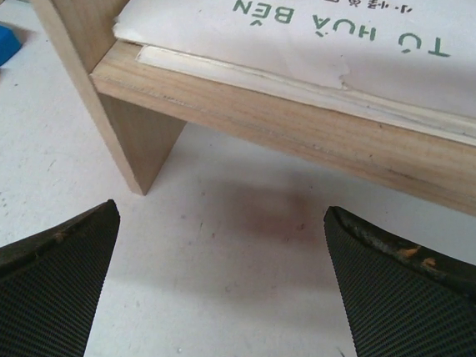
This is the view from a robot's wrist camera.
Prompt: Is the white booklet at column 389, row 46 less than 3 inches away from the gripper tips or not? (yes/no)
Response: No

